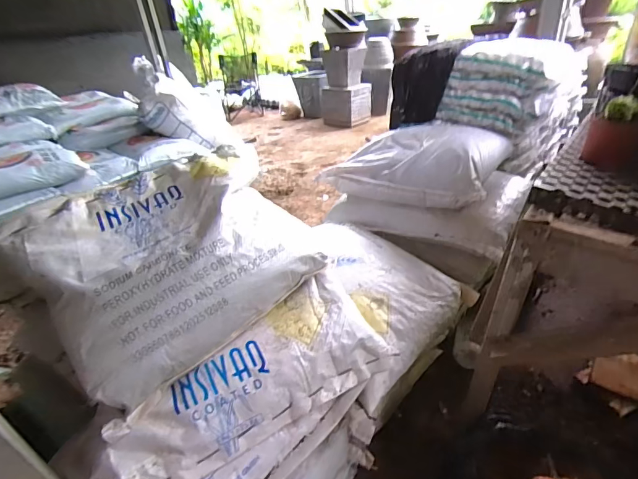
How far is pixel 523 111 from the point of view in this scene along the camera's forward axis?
107.5 cm

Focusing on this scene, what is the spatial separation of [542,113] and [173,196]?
39.80 inches

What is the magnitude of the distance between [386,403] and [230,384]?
16.73 inches

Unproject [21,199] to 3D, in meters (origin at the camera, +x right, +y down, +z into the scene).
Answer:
(-1.217, -0.162, 1.602)

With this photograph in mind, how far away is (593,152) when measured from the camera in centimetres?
60.1

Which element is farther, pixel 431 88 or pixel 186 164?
pixel 431 88

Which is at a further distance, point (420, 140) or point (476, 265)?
point (420, 140)

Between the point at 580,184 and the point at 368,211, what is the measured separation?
616mm

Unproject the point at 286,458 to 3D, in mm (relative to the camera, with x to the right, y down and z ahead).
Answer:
(-49, 334, 579)

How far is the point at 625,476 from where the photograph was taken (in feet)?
2.28

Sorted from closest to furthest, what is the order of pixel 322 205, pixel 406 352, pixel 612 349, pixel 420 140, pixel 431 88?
pixel 612 349 < pixel 406 352 < pixel 420 140 < pixel 431 88 < pixel 322 205

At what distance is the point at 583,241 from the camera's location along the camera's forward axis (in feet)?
1.60

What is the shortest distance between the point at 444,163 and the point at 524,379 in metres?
0.58

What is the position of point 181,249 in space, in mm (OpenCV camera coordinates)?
(-198, 14, 558)

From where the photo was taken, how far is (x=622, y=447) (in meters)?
0.83

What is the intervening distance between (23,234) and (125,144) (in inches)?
67.84

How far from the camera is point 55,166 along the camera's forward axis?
65.22 inches

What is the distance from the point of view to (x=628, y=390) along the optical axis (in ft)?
2.93

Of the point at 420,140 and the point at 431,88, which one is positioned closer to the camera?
the point at 420,140

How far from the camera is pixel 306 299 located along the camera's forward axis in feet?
2.19

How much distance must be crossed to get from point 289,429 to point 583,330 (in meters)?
0.45

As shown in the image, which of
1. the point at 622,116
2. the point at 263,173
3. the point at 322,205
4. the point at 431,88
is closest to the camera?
the point at 622,116

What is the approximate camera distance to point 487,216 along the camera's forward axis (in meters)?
0.93
